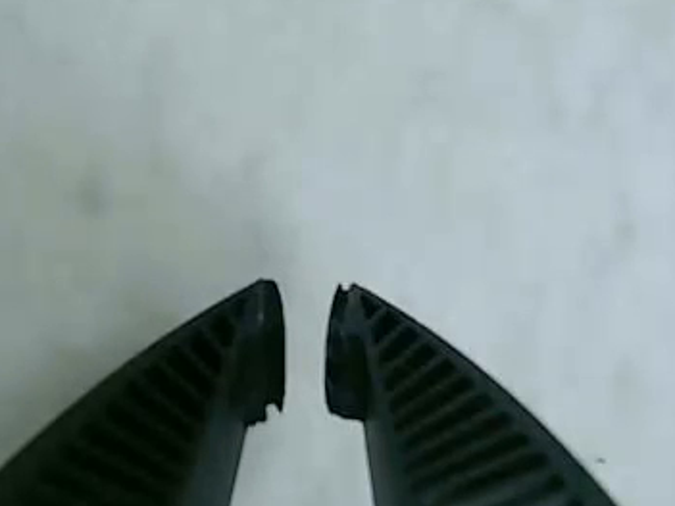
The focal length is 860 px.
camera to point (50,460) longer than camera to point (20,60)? No
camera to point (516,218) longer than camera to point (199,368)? Yes
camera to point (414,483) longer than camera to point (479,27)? No
